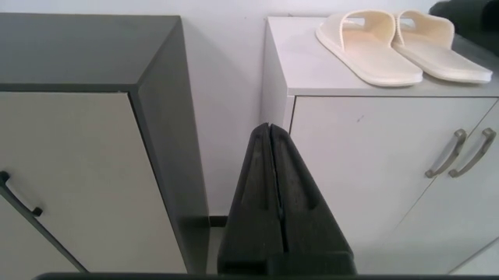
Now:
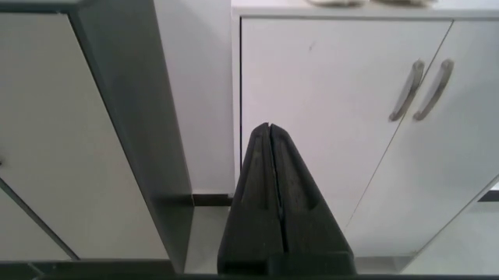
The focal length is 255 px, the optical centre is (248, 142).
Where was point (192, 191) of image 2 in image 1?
[209, 213]
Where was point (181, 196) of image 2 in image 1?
[199, 217]
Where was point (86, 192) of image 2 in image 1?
[118, 219]
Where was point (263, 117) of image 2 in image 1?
hidden
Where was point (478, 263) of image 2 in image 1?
out of view
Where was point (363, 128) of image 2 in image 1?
[398, 182]
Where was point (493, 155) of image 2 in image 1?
out of view
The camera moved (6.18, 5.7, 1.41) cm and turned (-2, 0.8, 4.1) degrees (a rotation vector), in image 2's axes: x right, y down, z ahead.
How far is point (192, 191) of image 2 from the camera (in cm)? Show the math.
Match in image 1: (209, 213)
Lens distortion: small
Without the rotation = (209, 213) rotated by (2, -0.8, -4.1) degrees = (211, 206)
Shift in x = 211 − 192 = 19 px
Pixels from centre = 211 − 248 = -37 px
Depth = (focal length × move right − pixels from centre × move ahead) / shift = (255 × 6.18 − (-37) × 1.41) / 19 = (1575.9 − (-52.17)) / 19 = 1628.07 / 19 = 85.7 cm
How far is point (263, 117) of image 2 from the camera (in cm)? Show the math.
Match in image 1: hidden, so can't triangulate
Estimated depth ≈ 39.2 cm
